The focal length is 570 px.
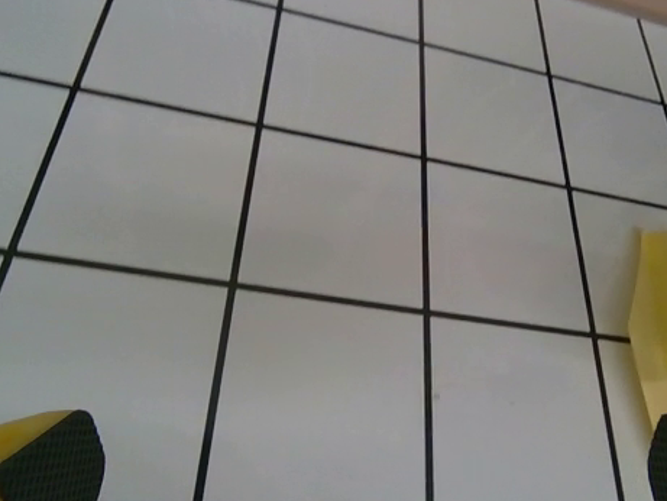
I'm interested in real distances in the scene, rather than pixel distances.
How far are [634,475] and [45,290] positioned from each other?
29.5 cm

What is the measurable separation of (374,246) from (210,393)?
11.2 centimetres

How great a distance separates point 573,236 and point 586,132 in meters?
0.092

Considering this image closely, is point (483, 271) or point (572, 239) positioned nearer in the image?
point (483, 271)

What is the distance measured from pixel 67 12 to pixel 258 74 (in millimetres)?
115

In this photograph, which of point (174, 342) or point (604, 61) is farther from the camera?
point (604, 61)

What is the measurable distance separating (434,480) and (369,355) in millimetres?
63

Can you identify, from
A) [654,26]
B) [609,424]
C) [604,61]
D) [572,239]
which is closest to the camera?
[609,424]

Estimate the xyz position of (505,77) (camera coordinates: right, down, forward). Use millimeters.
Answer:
(122, -123, 395)

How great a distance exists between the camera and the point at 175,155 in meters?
0.308

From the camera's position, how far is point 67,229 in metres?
0.276

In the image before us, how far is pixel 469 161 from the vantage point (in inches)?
13.84

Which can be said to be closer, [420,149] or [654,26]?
[420,149]

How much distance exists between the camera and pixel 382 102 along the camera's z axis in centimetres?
35.8

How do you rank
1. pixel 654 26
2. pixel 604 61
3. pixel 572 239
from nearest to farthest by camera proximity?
pixel 572 239
pixel 604 61
pixel 654 26

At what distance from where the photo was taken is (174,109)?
1.053 feet

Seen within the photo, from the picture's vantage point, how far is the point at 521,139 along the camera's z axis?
0.370 metres

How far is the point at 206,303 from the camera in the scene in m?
0.274

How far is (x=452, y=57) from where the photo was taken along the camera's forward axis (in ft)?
1.286

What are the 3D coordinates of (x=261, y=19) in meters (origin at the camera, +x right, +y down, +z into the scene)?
(-0.047, -0.149, 0.368)

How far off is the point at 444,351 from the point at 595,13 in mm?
340

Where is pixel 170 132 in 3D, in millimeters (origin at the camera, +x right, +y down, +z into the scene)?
(-88, -64, 313)

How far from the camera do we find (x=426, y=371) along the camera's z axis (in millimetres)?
283
